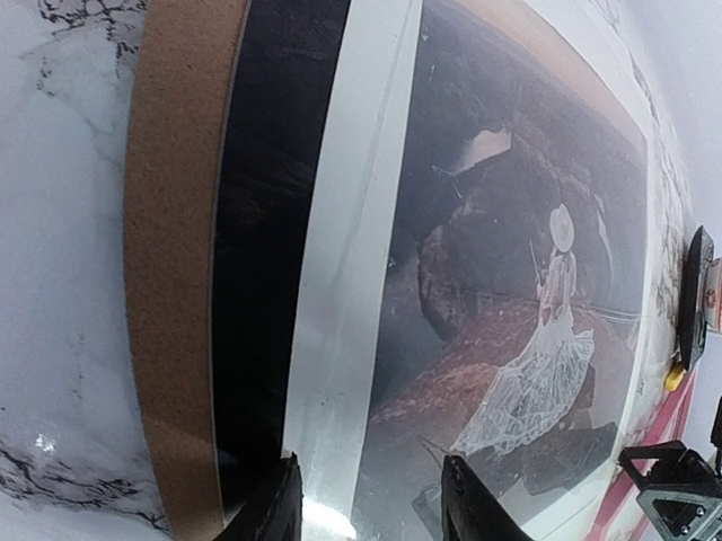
Compared with the white margin at x=339, y=282, pixel x=504, y=460 is farther from the lens by 5.4 centimetres.
